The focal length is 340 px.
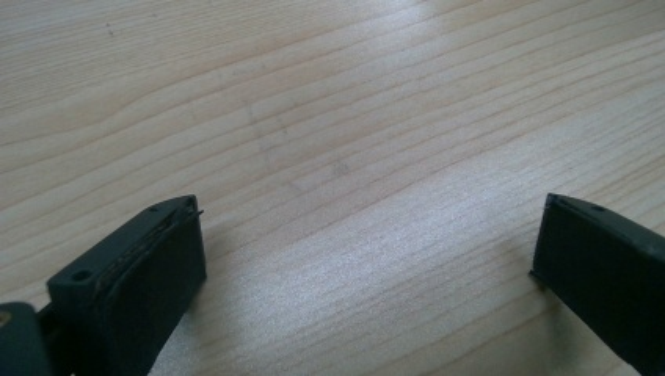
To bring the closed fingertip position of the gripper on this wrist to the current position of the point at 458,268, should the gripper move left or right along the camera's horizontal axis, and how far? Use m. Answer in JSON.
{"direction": "right", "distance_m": 0.026}

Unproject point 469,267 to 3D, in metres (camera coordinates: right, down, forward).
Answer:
(0.040, 0.023, 0.097)

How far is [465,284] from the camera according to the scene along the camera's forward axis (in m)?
0.10

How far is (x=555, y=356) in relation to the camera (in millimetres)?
87

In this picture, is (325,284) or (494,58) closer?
(325,284)

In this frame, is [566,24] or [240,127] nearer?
[240,127]

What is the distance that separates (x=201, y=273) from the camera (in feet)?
0.31

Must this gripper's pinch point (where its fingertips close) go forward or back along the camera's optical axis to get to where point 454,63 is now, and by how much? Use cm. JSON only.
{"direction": "forward", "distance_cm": 1.8}

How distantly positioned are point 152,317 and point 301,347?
3.9 centimetres

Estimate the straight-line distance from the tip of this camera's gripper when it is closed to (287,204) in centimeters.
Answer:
2.5

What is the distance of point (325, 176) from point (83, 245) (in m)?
0.08

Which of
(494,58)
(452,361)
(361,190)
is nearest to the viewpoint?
(452,361)

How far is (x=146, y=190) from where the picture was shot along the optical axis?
10.8 centimetres

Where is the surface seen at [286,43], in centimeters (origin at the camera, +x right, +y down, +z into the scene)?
(-1.8, -5.8, 13.7)

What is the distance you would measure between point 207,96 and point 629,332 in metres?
0.13

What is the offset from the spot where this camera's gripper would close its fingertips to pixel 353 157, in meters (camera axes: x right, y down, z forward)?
(-0.003, -0.017, 0.001)

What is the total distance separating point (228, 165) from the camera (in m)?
0.11

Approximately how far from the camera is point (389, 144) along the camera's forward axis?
11.5 cm

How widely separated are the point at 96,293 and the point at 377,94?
0.338 feet

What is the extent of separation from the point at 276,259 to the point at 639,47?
6.35 inches

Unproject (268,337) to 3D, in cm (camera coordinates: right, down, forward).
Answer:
(-1.6, 4.0, 8.9)

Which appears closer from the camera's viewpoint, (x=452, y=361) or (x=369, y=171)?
(x=452, y=361)

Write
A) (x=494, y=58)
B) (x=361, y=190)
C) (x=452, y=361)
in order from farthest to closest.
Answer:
(x=494, y=58)
(x=361, y=190)
(x=452, y=361)

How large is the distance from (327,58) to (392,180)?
0.190 feet

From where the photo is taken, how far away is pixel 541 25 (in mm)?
140

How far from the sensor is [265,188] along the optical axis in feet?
0.35

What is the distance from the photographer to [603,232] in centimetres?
6.6
